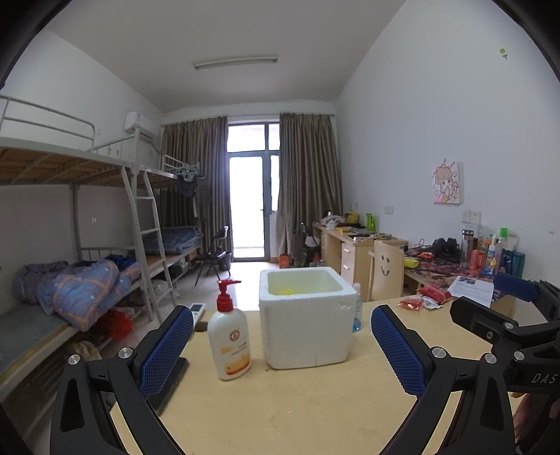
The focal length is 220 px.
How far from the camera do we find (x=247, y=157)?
3.741m

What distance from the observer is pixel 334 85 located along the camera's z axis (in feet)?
9.351

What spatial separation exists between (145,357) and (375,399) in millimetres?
374

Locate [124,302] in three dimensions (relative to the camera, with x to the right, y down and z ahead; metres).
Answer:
(-1.725, 0.647, 1.844)

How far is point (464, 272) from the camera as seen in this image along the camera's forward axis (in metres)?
0.820

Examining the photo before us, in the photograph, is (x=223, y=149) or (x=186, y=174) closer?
(x=186, y=174)

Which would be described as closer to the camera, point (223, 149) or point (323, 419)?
point (323, 419)

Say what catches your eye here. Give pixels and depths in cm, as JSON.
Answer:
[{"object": "wooden table", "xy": [298, 403], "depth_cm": 28.9}, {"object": "lotion pump bottle", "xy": [229, 341], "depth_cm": 33.0}, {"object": "dark phone", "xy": [172, 382], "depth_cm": 29.8}, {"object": "white foam box", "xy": [306, 318], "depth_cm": 35.8}]

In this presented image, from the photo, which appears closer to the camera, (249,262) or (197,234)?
(197,234)

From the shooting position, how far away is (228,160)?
3632mm

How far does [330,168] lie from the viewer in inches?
142.67

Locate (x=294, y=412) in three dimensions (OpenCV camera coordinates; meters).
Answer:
(0.021, 0.270, 0.267)

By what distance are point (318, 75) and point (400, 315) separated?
3522 mm

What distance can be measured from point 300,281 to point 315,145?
3621 millimetres

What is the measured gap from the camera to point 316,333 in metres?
0.365

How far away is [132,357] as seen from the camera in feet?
0.203

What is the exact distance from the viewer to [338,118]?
10.983 ft

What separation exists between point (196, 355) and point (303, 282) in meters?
0.305
